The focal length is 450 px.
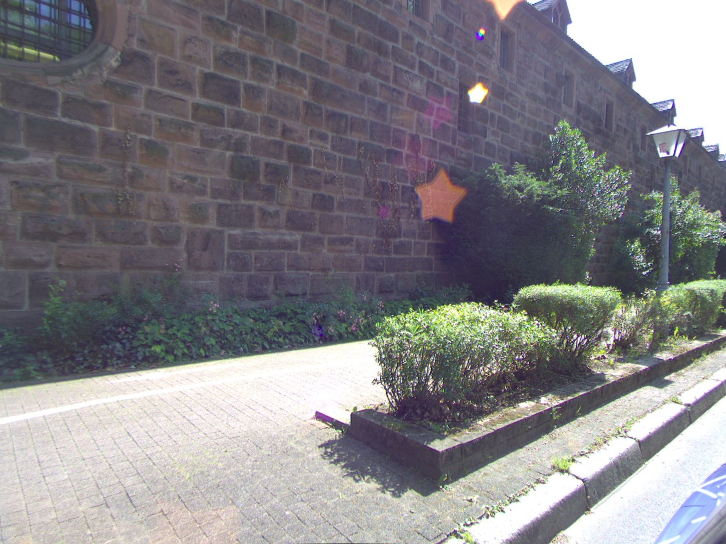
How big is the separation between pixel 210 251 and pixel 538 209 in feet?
26.5

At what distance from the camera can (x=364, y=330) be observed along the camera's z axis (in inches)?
304

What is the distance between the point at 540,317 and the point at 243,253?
4897 mm

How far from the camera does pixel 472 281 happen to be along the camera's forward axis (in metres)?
12.3

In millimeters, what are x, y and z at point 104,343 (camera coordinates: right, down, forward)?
(-3195, 849, 5474)

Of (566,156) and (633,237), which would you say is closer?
(566,156)

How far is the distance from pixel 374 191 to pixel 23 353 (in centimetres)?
682

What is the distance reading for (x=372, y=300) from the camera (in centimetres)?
990

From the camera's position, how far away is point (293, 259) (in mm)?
8443

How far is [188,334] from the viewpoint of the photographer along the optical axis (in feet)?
19.4

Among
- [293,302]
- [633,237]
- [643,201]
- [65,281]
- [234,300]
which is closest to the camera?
[65,281]

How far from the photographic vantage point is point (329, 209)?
9.01 m

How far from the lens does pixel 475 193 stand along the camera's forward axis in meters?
11.1

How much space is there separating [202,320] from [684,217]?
19.5 m

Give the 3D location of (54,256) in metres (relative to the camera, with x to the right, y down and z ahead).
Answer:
(-4.10, -0.19, 5.85)

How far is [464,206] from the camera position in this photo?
442 inches

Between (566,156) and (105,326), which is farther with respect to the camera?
(566,156)

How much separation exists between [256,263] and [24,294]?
3376 millimetres

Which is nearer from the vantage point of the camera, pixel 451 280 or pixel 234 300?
pixel 234 300

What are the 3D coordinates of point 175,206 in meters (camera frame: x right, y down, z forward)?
(-2.92, -0.98, 6.90)

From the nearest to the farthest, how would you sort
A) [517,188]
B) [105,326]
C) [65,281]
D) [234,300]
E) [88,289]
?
[65,281], [105,326], [88,289], [234,300], [517,188]

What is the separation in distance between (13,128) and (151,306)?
8.87 feet

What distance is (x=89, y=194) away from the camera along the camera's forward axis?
6059 mm
